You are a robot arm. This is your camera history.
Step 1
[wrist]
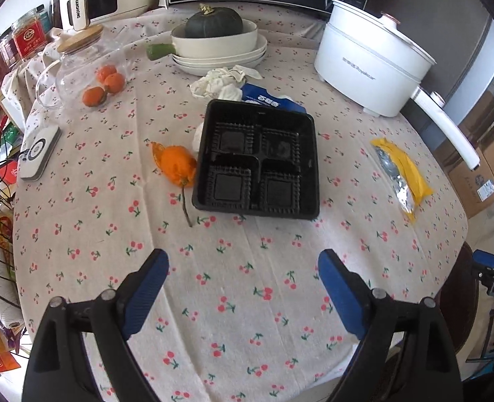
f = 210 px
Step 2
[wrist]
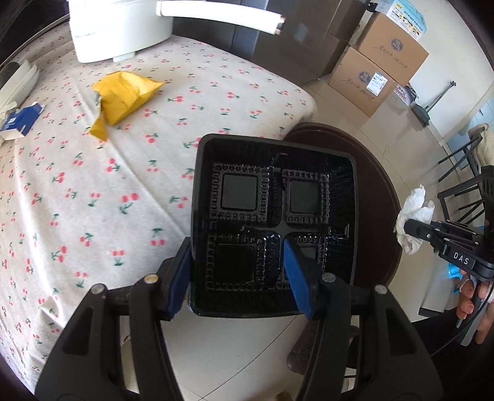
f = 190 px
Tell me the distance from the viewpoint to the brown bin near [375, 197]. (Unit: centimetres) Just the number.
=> 27.1
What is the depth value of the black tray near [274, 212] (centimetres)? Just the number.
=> 13.5
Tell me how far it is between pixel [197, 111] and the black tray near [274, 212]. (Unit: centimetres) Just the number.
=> 13.1
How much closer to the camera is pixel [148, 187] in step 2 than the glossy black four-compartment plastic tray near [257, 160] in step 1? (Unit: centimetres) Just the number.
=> 5.8
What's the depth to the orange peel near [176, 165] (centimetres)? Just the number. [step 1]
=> 18.9
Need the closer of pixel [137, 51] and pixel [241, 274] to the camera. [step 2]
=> pixel [241, 274]
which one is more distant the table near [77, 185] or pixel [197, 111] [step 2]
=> pixel [197, 111]
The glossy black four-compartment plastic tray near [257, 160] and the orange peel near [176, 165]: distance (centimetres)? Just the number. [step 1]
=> 7.7
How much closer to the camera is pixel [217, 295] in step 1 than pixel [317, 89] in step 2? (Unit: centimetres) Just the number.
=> 64.9
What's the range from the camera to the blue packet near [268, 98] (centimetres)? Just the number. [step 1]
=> 23.8
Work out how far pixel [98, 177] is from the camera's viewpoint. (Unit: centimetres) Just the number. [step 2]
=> 12.8
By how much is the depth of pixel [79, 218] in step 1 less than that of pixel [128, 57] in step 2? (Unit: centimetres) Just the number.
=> 6.0
